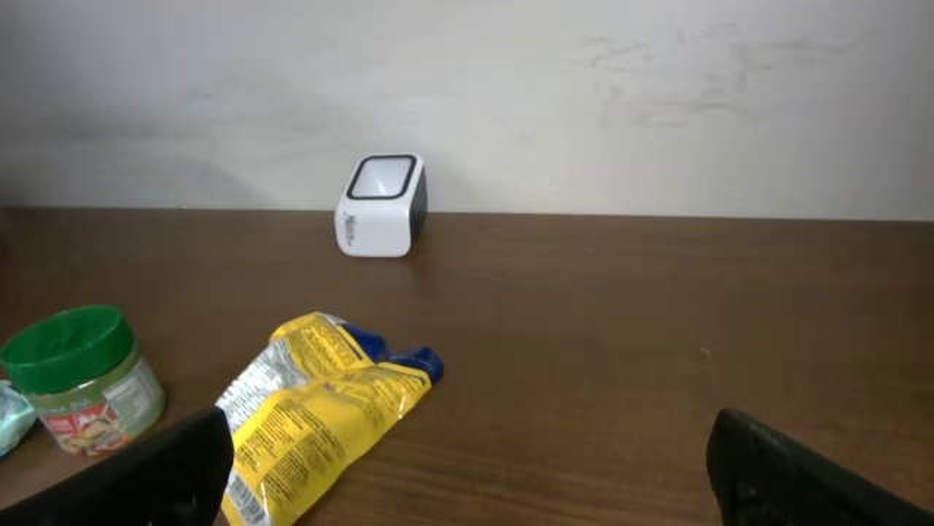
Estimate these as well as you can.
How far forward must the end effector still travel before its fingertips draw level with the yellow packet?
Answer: 0.183 m
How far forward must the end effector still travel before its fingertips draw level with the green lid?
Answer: 0.178 m
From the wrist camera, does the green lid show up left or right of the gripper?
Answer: left
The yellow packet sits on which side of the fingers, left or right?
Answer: left
